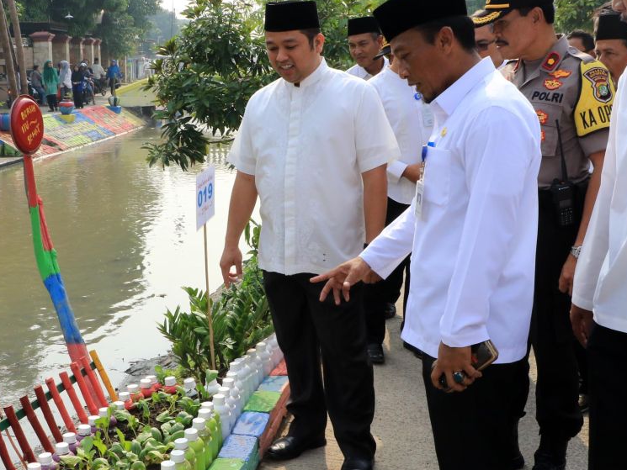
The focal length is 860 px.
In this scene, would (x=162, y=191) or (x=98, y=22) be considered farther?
(x=98, y=22)

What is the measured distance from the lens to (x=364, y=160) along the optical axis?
3.47 m

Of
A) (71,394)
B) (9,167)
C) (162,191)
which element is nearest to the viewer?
(71,394)

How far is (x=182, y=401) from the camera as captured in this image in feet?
12.5

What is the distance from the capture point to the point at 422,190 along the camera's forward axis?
2479mm

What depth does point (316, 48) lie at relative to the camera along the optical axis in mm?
3520

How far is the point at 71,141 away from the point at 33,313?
17017mm

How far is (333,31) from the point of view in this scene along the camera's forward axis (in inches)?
291

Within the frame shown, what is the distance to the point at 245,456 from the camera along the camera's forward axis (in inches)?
138

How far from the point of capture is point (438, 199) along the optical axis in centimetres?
243

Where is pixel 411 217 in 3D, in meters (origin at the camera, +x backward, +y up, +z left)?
(-2.86, 0.06, -0.32)

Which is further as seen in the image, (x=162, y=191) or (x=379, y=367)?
(x=162, y=191)

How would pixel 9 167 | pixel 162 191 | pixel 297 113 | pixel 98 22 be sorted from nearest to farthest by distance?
1. pixel 297 113
2. pixel 162 191
3. pixel 9 167
4. pixel 98 22

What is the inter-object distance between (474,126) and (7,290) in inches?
296

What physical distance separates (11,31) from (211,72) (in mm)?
30533

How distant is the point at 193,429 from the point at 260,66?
418 centimetres

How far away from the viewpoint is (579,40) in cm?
588

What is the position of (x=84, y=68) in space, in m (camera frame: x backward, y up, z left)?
(-32.56, 6.33, 8.69)

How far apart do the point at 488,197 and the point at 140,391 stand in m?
2.36

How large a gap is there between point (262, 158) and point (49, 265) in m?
2.05

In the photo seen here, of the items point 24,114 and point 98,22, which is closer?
point 24,114

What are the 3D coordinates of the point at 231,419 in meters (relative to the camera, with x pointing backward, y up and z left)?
(-3.83, -0.83, 0.37)

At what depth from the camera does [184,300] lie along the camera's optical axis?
8539mm
